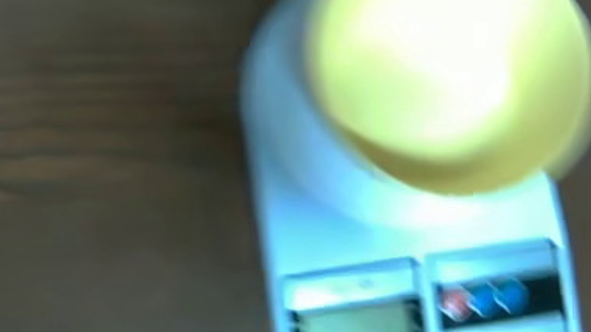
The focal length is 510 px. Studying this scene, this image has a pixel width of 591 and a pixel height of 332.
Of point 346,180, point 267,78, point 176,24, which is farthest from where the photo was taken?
point 176,24

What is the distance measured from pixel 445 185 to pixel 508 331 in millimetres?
92

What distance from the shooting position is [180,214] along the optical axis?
0.871ft

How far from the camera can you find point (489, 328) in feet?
0.81

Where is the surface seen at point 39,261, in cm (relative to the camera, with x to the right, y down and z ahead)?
(-13.3, 4.9, 25.3)

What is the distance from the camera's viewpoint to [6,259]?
25.2cm

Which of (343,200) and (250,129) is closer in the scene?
(343,200)

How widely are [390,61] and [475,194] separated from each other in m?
0.09

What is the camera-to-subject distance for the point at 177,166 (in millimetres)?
272

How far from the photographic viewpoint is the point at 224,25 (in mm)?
296

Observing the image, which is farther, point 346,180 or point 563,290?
point 563,290

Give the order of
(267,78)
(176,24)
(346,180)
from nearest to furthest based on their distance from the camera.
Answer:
(346,180), (267,78), (176,24)

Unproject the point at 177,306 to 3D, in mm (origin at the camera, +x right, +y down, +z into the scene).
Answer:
(-61, 72, 253)

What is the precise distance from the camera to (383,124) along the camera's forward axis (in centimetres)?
24.5

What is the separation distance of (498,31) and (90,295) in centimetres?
23.9

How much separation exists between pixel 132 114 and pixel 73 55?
4.9 centimetres

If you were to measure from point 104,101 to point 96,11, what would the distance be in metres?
0.06

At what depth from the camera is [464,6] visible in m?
0.24

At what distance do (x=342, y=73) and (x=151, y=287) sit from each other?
144 millimetres

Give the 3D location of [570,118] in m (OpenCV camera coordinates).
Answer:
(0.112, -0.019, 0.211)

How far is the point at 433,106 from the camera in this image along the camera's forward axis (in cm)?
25.0

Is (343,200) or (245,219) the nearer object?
(343,200)

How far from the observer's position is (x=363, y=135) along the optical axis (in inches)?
9.53
